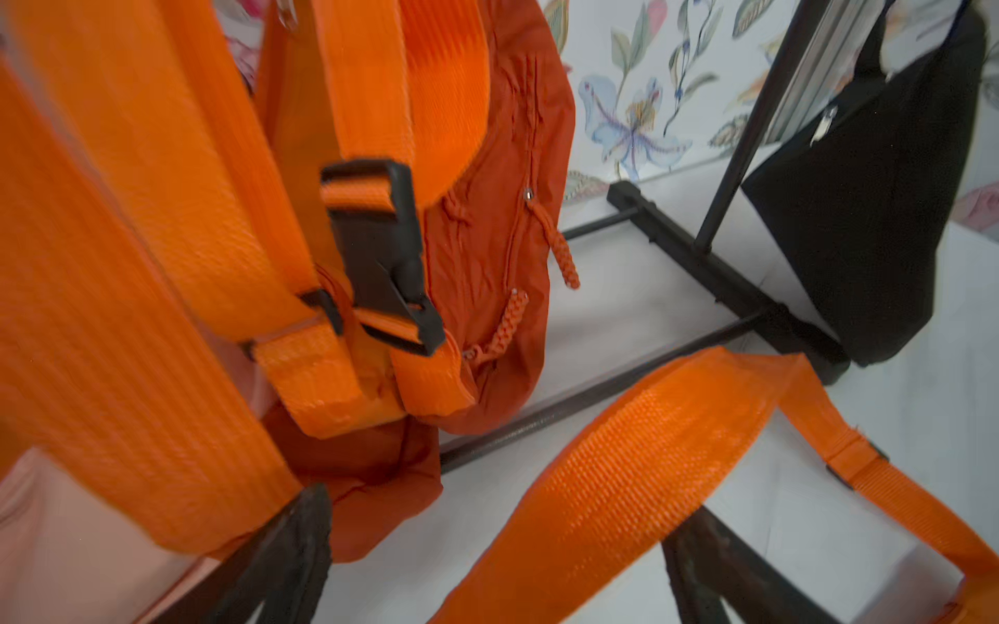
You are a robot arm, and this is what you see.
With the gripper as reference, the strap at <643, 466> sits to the right.
